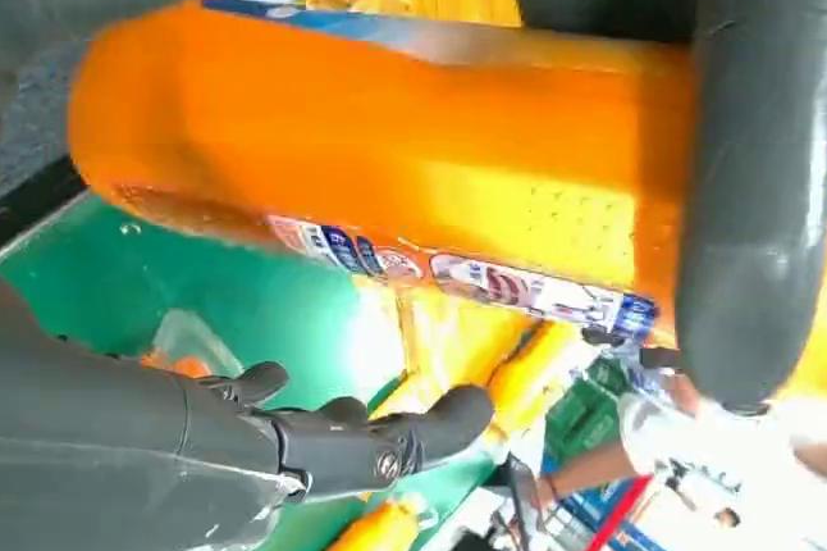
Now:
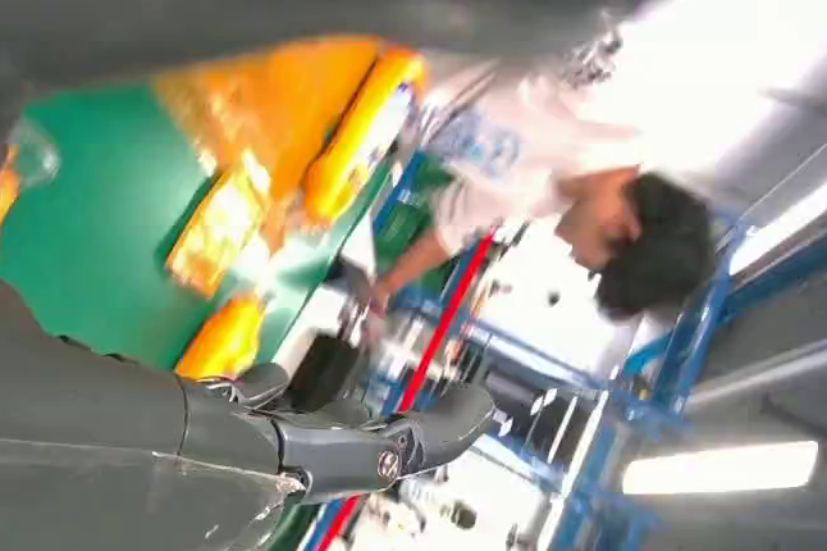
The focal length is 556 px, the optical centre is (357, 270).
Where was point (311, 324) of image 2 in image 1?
[462, 523]
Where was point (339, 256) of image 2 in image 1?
[507, 457]
